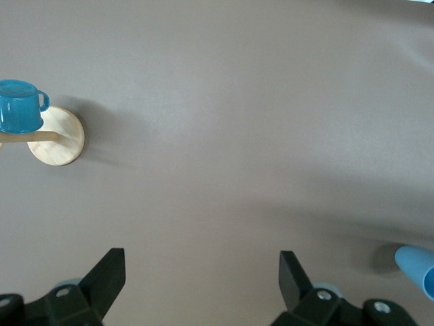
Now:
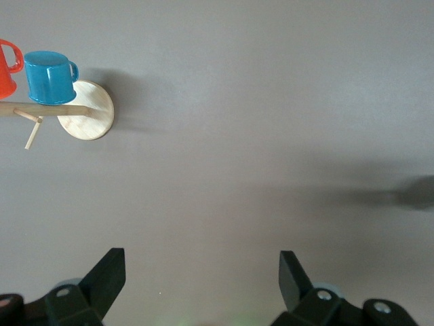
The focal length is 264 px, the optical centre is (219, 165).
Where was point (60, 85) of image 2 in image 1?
[26, 116]
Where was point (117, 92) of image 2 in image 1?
[90, 122]
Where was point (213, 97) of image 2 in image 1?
[183, 139]
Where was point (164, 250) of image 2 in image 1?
hidden
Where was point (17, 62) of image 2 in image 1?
out of view
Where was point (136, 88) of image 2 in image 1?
[109, 121]
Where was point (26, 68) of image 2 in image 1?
out of view
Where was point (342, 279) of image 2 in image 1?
out of view
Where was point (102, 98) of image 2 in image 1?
[73, 127]
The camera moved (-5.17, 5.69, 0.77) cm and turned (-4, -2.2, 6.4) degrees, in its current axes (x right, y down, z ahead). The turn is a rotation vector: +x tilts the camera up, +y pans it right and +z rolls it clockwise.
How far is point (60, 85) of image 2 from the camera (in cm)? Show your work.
Same point in image 1: (26, 116)
Lens distortion: small
Corrected for the turn = (26, 116) rotated by (4, 2.2, -6.4) degrees = (34, 119)
Parallax in y = 119 − 85 = 34 px
Pixels from centre = 119 − 165 = -46 px
Depth = (focal length × move down − pixels from centre × move ahead) ÷ parallax = (264 × 5.69 − (-46) × 0.77) ÷ 34 = (1502.16 − (-35.42)) ÷ 34 = 1537.58 ÷ 34 = 45.2 cm
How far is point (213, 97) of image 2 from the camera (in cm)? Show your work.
Same point in image 1: (183, 139)
Lens distortion: small
Corrected for the turn = (183, 139) rotated by (4, 2.2, -6.4) degrees = (189, 124)
Parallax in y = 124 − 97 = 27 px
Pixels from centre = 124 − 165 = -41 px
Depth = (focal length × move down − pixels from centre × move ahead) ÷ parallax = (264 × 5.69 − (-41) × 0.77) ÷ 27 = (1502.16 − (-31.57)) ÷ 27 = 1533.73 ÷ 27 = 56.8 cm
